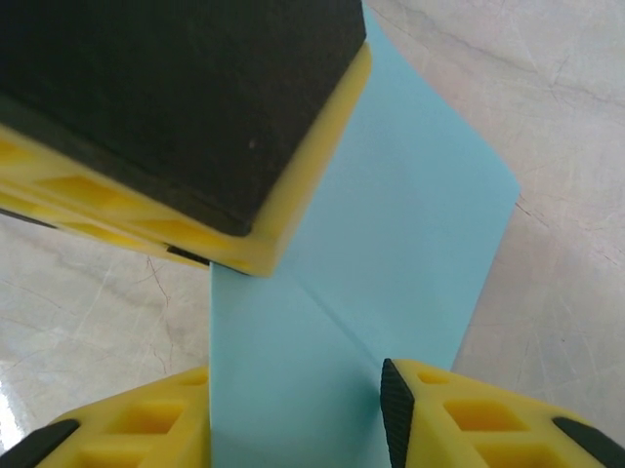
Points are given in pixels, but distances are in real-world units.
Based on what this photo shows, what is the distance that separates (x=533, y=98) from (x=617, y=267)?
81mm

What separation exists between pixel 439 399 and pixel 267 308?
0.126 ft

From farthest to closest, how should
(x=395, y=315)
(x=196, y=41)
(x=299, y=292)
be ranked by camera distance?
(x=395, y=315), (x=299, y=292), (x=196, y=41)

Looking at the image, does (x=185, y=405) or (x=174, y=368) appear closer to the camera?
(x=185, y=405)

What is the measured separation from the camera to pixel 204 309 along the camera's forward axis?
11.9cm

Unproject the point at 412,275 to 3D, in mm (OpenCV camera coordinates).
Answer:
(34, 13, 123)

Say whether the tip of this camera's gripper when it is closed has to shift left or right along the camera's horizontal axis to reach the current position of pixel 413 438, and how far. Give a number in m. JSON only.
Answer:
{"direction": "right", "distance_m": 0.017}

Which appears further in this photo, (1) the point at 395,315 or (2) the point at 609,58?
(2) the point at 609,58

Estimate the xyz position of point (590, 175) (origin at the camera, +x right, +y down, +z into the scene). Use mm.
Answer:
(118, -25, 158)

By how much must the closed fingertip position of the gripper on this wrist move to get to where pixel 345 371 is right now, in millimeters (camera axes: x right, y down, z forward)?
(8, 0, 4)

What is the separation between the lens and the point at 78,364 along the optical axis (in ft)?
0.357

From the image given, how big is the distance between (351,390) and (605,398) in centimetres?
9.1

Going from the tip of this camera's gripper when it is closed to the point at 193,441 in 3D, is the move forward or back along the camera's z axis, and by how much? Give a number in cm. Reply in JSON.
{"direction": "back", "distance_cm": 3.4}

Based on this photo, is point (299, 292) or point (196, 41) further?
point (299, 292)

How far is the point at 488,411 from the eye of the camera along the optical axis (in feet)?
0.228

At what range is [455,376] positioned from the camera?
0.079 m

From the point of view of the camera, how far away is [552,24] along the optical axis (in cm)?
19.4

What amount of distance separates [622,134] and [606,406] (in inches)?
4.71

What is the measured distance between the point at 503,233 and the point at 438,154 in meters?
0.038

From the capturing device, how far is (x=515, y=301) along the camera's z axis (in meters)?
0.132

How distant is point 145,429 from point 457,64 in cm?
18.3

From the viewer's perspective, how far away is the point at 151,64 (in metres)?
0.027

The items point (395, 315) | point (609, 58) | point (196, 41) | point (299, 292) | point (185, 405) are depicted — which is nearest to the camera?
point (196, 41)

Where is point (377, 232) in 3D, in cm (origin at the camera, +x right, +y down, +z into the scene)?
(2.2, -0.1, 12.0)

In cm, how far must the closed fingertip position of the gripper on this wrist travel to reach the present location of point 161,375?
4.7

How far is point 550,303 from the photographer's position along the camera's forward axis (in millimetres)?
134

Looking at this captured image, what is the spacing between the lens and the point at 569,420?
0.062 meters
